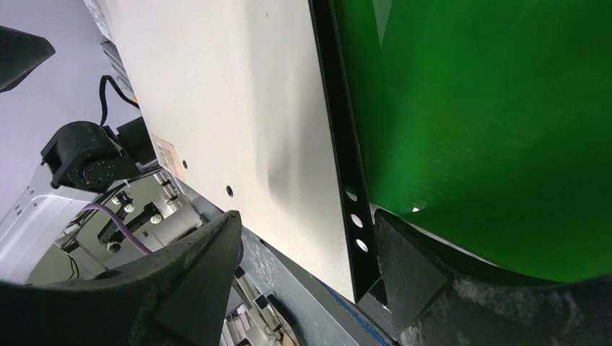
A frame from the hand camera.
What's the camera depth reading for the point at x=334, y=264? Answer in a sentence.
=> I'd estimate 5.9 inches.
depth of the point at x=25, y=50
Tell me briefly.
=> Somewhere near 10.0 inches.
Between the point at x=514, y=259 and the point at x=129, y=162, which is nearer the lens? Tell me briefly.
=> the point at x=514, y=259
Let me know the depth of the point at x=525, y=148. Tell me briefly.
=> 3.2 inches.
In this picture, how far from the camera is the point at x=387, y=110? Tell me briefly.
=> Around 4.3 inches.
